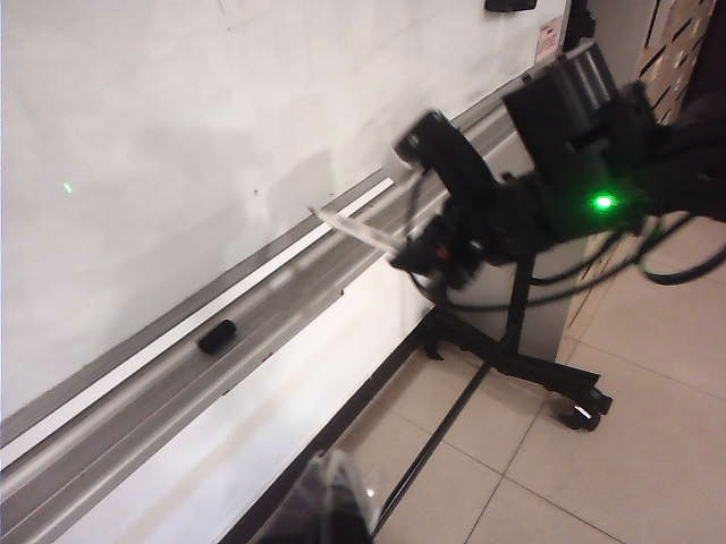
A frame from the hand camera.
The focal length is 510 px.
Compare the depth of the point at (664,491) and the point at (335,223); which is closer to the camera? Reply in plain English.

Between the point at (664,491) and the point at (335,223), the one closer to the camera is the point at (335,223).

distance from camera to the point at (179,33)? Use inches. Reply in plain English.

From the viewpoint of this photo, the point at (179,33) is 13.6 inches away.

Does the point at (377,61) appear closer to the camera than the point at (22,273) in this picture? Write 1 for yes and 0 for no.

0

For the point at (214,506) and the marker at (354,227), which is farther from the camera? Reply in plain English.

In terms of distance to the camera, between the point at (214,506) and the marker at (354,227) the larger belongs to the point at (214,506).

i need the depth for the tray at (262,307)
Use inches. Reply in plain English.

Measured from the camera, the tray at (262,307) is 19.3 inches away.

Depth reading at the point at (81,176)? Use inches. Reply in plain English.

The range from the camera to the point at (81,176) is 12.9 inches.

